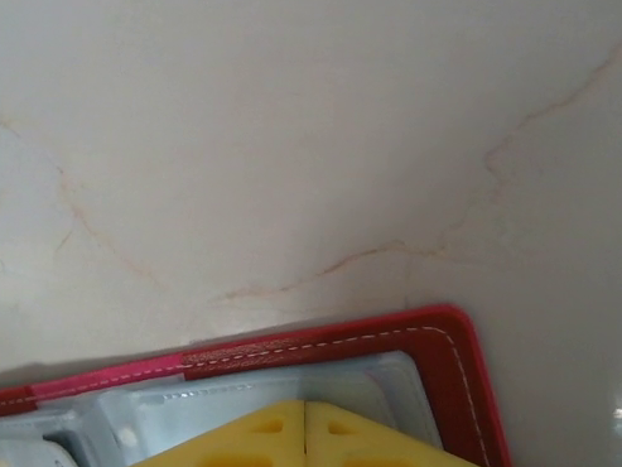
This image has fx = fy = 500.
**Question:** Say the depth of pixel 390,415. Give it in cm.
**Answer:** 9.2

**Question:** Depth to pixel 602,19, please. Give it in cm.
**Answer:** 7.2

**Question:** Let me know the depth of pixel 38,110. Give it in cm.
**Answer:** 10.3

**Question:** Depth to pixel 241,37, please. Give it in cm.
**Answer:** 8.8

